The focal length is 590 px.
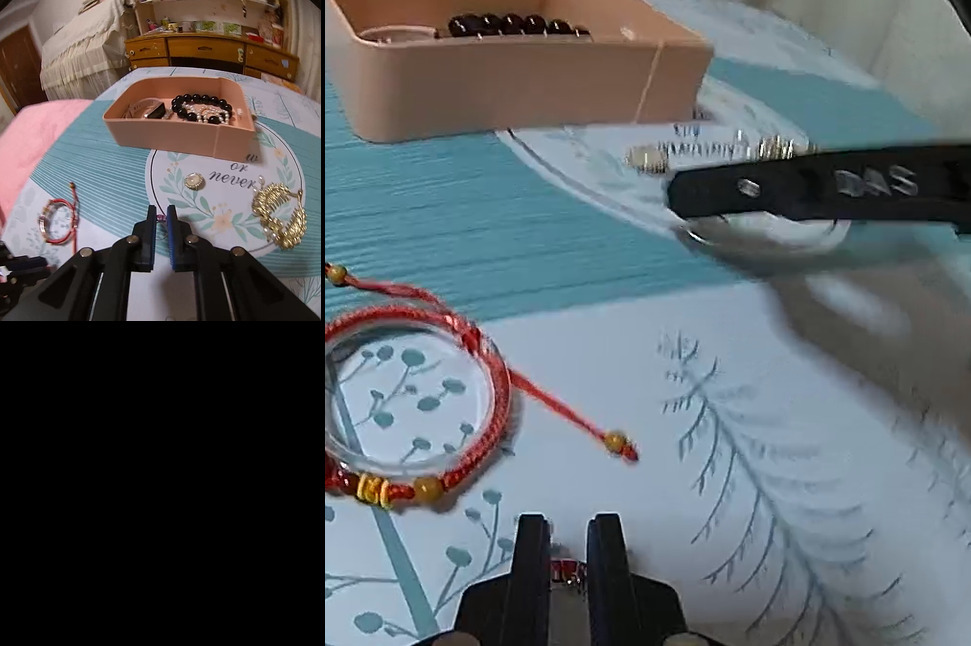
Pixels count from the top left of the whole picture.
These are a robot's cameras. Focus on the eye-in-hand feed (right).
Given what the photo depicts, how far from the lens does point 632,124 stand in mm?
296

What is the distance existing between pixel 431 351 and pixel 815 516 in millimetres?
123

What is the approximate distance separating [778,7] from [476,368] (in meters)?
0.78

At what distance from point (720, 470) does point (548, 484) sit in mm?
51

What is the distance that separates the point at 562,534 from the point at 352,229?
127 millimetres

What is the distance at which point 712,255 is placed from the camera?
235mm

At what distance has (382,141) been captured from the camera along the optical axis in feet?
0.73

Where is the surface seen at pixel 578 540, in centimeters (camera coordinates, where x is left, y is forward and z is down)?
(1.6, 13.7, 5.3)

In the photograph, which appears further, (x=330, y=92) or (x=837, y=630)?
(x=330, y=92)

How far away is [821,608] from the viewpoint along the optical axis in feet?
0.47

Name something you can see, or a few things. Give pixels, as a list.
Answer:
- clear bangle (396, 407)
- red stone (564, 573)

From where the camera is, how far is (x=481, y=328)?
17.2cm

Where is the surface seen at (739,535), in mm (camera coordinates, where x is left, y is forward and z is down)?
(-26, 153, 57)

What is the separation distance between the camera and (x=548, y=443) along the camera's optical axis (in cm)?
15.3

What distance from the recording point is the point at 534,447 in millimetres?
151

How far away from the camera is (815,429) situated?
0.19 meters

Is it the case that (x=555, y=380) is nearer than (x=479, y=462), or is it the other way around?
(x=479, y=462)
